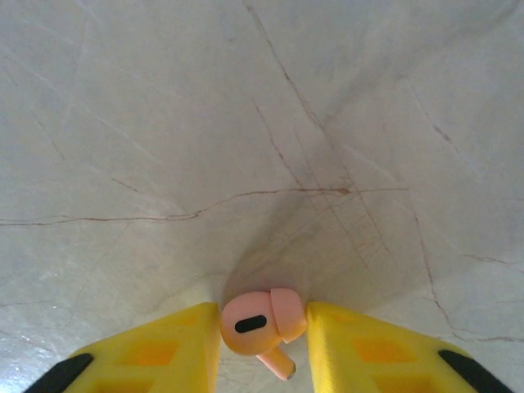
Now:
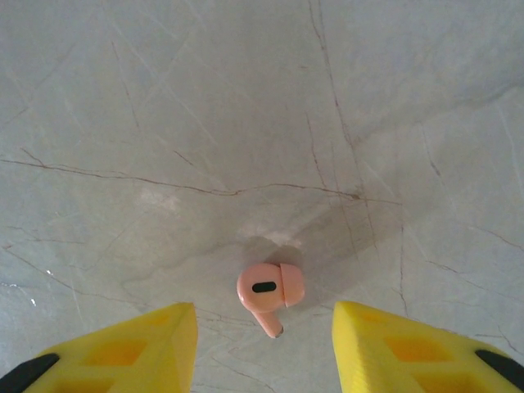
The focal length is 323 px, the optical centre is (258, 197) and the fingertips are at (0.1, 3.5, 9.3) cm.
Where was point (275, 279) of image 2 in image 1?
[264, 311]
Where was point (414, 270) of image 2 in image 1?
[447, 269]
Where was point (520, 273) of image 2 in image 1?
out of view
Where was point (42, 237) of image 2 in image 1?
[5, 301]
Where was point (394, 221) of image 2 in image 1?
[403, 212]
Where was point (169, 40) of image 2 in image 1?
[65, 47]
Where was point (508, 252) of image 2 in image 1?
out of view
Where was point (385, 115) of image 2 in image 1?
[354, 78]
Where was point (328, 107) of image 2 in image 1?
[278, 84]
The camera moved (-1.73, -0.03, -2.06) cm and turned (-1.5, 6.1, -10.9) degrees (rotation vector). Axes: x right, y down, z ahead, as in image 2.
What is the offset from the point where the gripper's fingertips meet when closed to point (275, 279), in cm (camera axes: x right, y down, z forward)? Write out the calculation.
In image 1: (264, 311)
Lens distortion: small
Corrected for the turn = (264, 311) rotated by (1.5, -6.1, 10.9) degrees = (209, 298)
Shift in x = 209 - 275 = -66 px
Pixels from centre = 209 - 258 = -49 px
Depth = (focal length * move right - pixels from centre * move ahead) / shift = (323 * (-1.73) - (-49) * (-2.06)) / (-66) = (-558.79 - 100.94) / (-66) = -659.73 / (-66) = 10.0 cm
Right of the camera = (x - centre x) * depth / focal length = (275 - 258) * 10.0 / 323 = 0.5 cm
Down from the camera = (y - centre y) * depth / focal length = (279 - 197) * 10.0 / 323 = 2.5 cm
Offset = (right, down, depth) - fingertips = (0.5, 2.5, 10.0) - (0.1, 3.5, 9.3) = (0.4, -1.0, 0.7) cm
Between the fingers? maybe
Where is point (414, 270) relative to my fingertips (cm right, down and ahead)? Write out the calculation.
In image 1: (447, 269)
Lens distortion: small
Corrected for the turn = (447, 269) rotated by (1.5, -6.1, 10.9) degrees = (388, 286)
Shift in x = 388 - 414 = -26 px
Pixels from centre = 388 - 258 = 130 px
Depth = (focal length * move right - pixels from centre * move ahead) / shift = (323 * (-1.73) - 130 * (-2.06)) / (-26) = (-558.79 - (-267.8)) / (-26) = -290.99 / (-26) = 11.2 cm
Right of the camera = (x - centre x) * depth / focal length = (414 - 258) * 11.2 / 323 = 5.4 cm
Down from the camera = (y - centre y) * depth / focal length = (270 - 197) * 11.2 / 323 = 2.5 cm
Offset = (right, down, depth) - fingertips = (5.4, 2.5, 11.2) - (0.1, 3.5, 9.3) = (5.3, -1.0, 1.9) cm
Between the fingers? no
